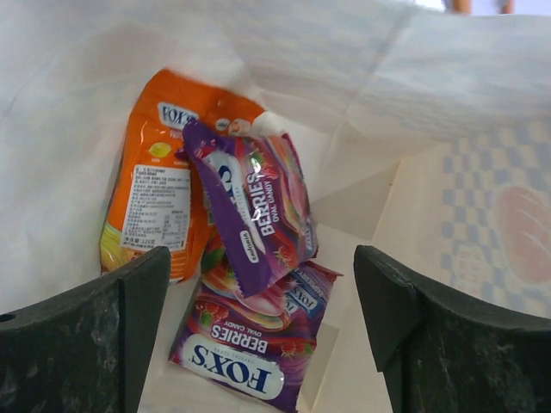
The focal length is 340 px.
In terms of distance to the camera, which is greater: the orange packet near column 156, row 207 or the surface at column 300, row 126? The surface at column 300, row 126 is further away.
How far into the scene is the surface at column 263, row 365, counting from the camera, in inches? It's about 11.9 inches away.
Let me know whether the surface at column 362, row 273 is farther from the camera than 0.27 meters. no
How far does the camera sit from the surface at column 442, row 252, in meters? 0.259 meters, roughly.
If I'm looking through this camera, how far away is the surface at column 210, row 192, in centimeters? The depth is 24.0 centimeters.
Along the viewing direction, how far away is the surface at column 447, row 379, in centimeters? About 7.1 centimeters.
